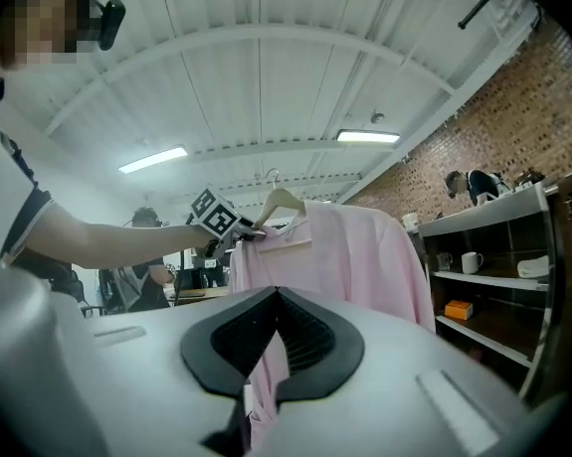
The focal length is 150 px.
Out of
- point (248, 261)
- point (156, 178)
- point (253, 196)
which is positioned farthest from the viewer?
point (253, 196)

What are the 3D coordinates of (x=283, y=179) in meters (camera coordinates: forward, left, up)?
(3.704, 0.072, 1.258)

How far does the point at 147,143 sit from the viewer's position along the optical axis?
5.026 feet

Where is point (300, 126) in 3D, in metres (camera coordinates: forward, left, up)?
(2.031, -0.245, 1.575)

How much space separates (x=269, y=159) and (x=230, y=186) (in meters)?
1.360

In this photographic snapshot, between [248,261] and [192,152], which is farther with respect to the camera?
[192,152]

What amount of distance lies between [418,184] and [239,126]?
330.8 cm

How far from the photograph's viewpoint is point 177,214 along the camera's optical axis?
397.2 centimetres

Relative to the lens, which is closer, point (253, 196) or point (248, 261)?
point (248, 261)

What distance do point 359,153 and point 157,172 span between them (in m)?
4.255

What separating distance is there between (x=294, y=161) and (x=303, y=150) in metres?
0.628

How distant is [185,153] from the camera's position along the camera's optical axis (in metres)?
1.549

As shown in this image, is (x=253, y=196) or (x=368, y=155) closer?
(x=368, y=155)

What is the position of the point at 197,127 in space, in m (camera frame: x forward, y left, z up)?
(1.619, 1.223, 1.383)

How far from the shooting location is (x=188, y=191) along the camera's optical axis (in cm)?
328.3

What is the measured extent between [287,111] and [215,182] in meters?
2.308

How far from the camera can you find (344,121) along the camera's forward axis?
78.86 inches

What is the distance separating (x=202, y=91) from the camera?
3.728 feet

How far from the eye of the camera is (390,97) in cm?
148.9

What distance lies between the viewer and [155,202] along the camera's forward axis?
309.0 centimetres

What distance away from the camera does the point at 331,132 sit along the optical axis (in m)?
2.240

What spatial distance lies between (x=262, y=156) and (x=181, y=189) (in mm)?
2170

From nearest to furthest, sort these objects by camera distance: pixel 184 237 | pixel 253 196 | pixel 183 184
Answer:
pixel 184 237 < pixel 183 184 < pixel 253 196
